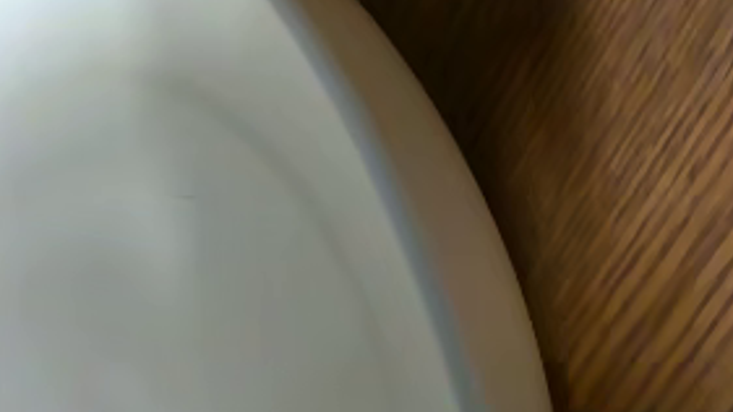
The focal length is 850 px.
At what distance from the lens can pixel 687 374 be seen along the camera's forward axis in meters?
0.104

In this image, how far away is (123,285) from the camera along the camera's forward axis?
161mm

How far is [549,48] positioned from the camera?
10.9 centimetres

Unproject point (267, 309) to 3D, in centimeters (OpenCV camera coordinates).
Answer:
(-1.5, 1.7, 14.4)

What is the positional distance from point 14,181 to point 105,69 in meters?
0.033

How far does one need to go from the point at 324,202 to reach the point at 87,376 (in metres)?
0.067

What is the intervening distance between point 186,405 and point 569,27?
9.6 centimetres

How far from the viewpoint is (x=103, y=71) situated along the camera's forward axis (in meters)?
0.150

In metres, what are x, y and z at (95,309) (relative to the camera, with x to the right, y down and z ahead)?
(-0.048, 0.018, 0.166)

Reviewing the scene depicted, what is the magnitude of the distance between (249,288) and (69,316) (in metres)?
0.044

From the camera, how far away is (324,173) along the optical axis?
0.425ft

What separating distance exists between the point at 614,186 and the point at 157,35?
78 mm

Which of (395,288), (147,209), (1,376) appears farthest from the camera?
(1,376)

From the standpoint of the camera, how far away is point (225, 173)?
0.143m

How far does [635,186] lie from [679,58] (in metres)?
0.017

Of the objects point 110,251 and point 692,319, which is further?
point 110,251

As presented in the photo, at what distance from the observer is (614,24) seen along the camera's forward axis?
0.103m

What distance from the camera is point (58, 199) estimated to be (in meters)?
0.164

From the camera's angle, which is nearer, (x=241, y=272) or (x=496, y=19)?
(x=496, y=19)

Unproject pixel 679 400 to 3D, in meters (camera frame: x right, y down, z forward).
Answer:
(0.040, 0.025, 0.105)

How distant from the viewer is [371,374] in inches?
5.23

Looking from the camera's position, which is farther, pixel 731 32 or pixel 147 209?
pixel 147 209

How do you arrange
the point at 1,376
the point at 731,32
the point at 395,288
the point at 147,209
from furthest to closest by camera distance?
the point at 1,376, the point at 147,209, the point at 395,288, the point at 731,32
